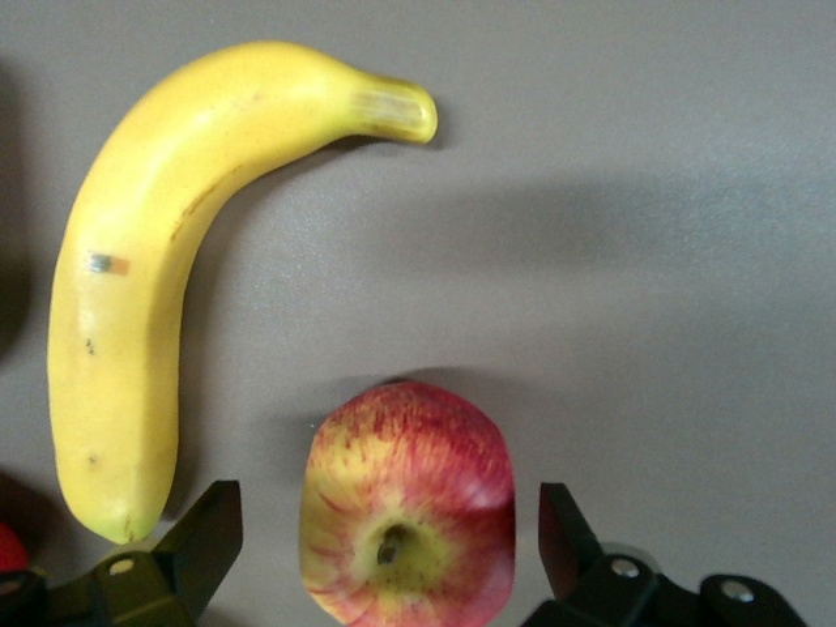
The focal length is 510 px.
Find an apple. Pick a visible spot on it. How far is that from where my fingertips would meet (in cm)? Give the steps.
Where the fingertips would meet: at (390, 510), depth ~ 16.4 cm
Apple: at (408, 512), depth ~ 13.1 cm
Forward = object depth - fingertip depth = 13.1 - 16.4 = -3.3 cm
Right of the fingertips ~ 0.7 cm
Down from the fingertips ~ -1.2 cm
Distance = sqrt(forward**2 + right**2 + down**2) = sqrt((-3.3)**2 + 0.7**2 + (-1.2)**2) = 3.6 cm
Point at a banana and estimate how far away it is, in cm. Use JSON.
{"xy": [251, 107], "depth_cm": 14.9}
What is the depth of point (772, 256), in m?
0.178
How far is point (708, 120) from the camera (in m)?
0.173
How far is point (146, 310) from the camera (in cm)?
16.1
